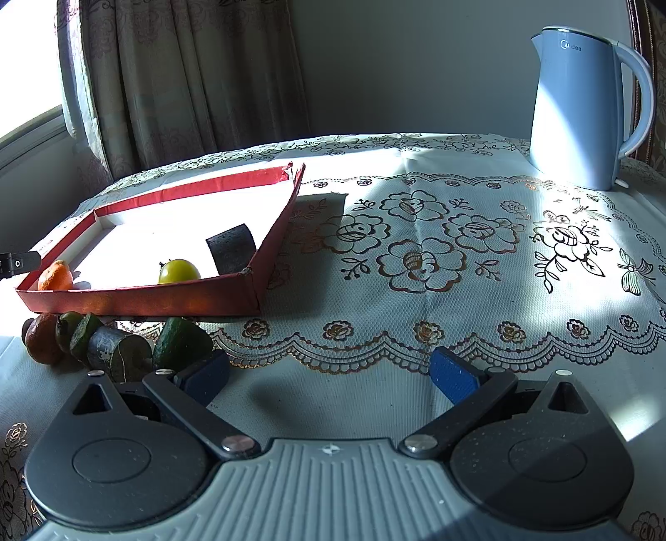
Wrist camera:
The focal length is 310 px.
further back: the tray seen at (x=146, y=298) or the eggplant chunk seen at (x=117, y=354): The tray.
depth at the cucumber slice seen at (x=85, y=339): 0.154 metres.
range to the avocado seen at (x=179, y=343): 0.156 metres.
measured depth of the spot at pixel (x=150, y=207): 0.360 metres.
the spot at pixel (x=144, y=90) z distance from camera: 0.618 metres.
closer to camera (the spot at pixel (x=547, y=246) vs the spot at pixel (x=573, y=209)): The spot at pixel (x=547, y=246).
